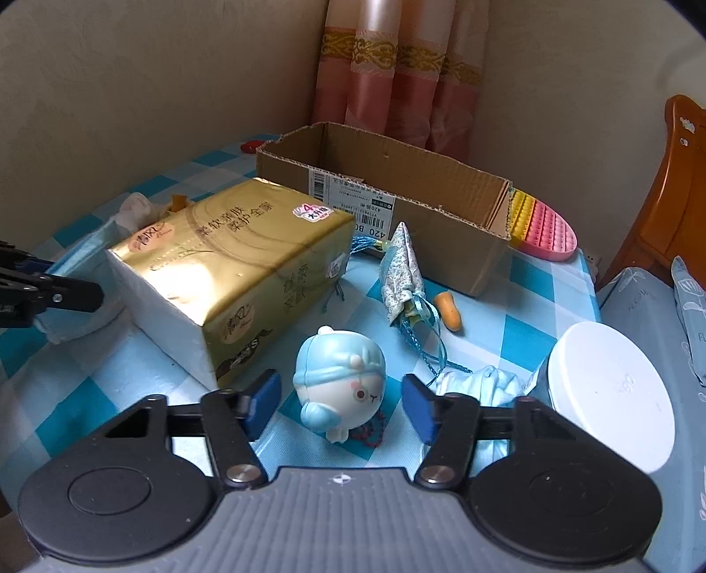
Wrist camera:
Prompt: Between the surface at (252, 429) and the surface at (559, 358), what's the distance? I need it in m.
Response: about 0.146 metres

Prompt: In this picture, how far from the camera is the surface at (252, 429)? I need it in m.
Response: about 0.092 metres

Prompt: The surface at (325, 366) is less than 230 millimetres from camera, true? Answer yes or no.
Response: yes

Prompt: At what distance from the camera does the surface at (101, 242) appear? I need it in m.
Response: about 0.169 metres

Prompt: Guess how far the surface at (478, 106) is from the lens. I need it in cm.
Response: about 86.0 centimetres

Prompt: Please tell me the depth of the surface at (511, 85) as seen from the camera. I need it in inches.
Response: about 30.1 inches

